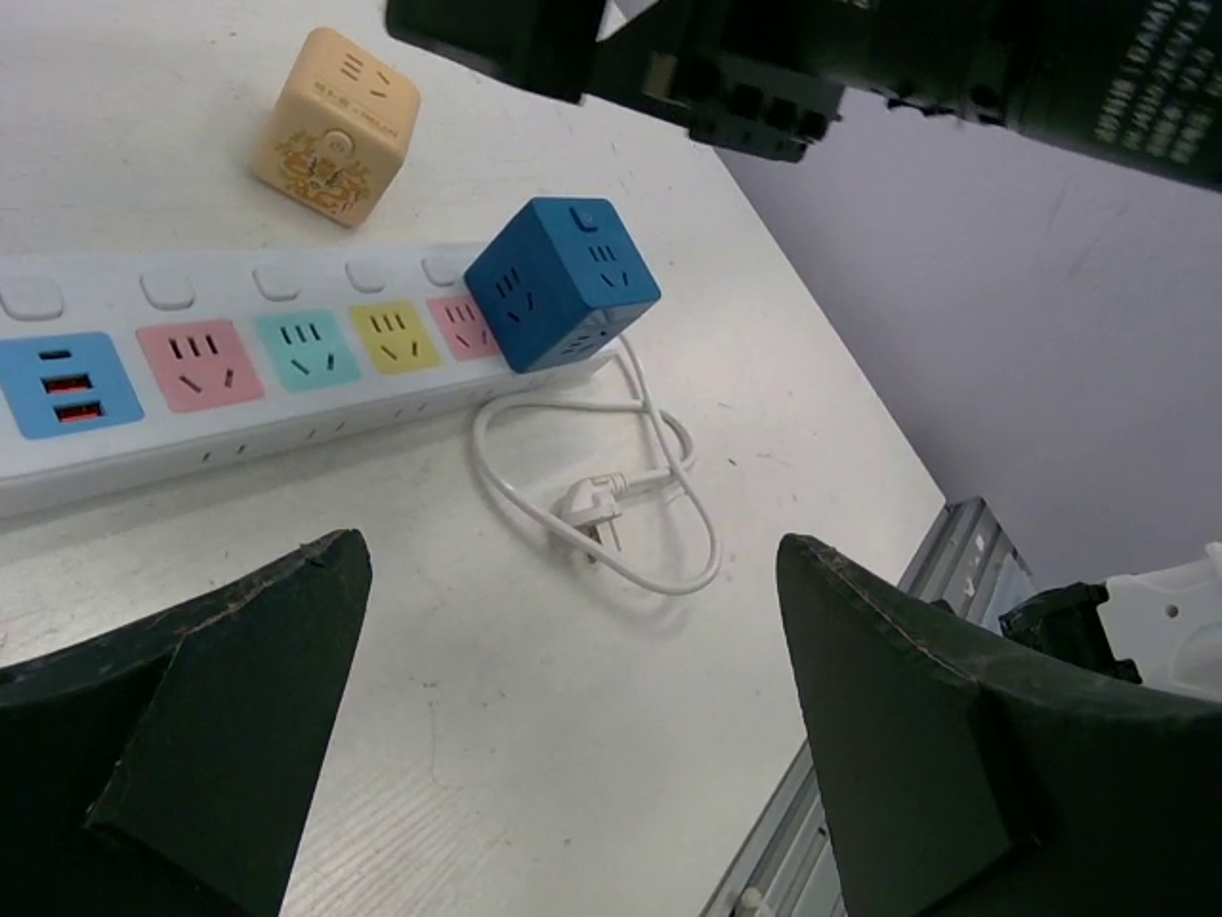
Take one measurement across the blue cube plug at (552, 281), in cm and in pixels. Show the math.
Real size ≈ 7.9 cm
Edges: (488, 318), (629, 239)
Apparent size = √((629 - 488)² + (318 - 239)²) = 162 px
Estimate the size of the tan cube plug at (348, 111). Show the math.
Real size ≈ 7.5 cm
Edges: (304, 202), (375, 58)
Apparent size = √((375 - 304)² + (202 - 58)²) = 161 px
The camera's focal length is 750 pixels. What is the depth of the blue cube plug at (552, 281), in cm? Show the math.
Depth = focal length · real size / apparent size = 750 · 7.9 / 162 = 36.6 cm
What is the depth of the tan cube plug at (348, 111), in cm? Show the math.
Depth = focal length · real size / apparent size = 750 · 7.5 / 161 = 34.9 cm
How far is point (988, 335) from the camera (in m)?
0.687
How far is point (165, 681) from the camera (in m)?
0.083
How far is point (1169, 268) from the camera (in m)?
0.600
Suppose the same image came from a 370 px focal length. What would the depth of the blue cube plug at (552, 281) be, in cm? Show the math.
Depth = focal length · real size / apparent size = 370 · 7.9 / 162 = 18.0 cm
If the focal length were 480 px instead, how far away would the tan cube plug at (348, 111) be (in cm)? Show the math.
Depth = focal length · real size / apparent size = 480 · 7.5 / 161 = 22.4 cm
